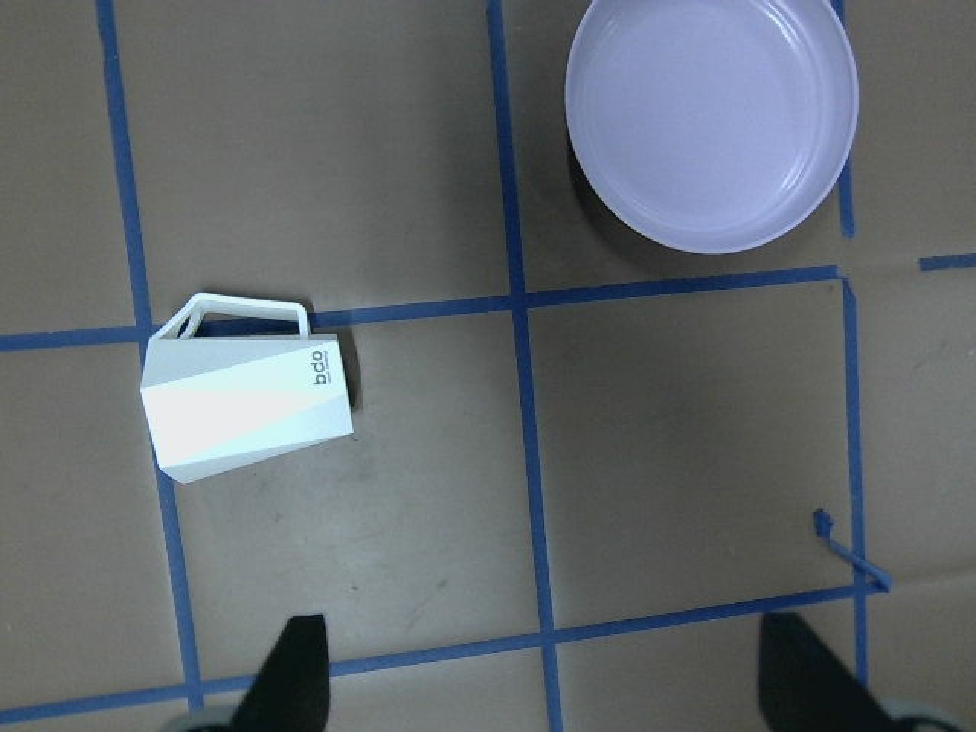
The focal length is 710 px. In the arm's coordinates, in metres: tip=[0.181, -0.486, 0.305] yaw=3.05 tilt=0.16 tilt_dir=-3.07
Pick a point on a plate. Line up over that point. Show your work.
Plate: at (712, 107)
Spot straight below the gripper: (434, 417)
Gap right in the image ≈ 0.193 m
Gap up in the image ≈ 0.207 m
Image right, in the arm's axes = (cos(yaw), sin(yaw)) = (cos(3.05), sin(3.05)) = (-0.996, 0.091)
Image up, in the arm's axes = (-sin(yaw), cos(yaw)) = (-0.091, -0.996)
Move = gap right × image right + gap up × image up = 0.193 × (-0.996, 0.091) + 0.207 × (-0.091, -0.996) = (-0.211, -0.189) m
Target = tip + move = (0.181, -0.486) + (-0.211, -0.189) = (-0.030, -0.675) m
Length of the move = √((-0.211)² + (-0.189)²) = 0.283 m
Lined up to begin with (within 0.02 m)? 0.283 ≥ 0.02, so no
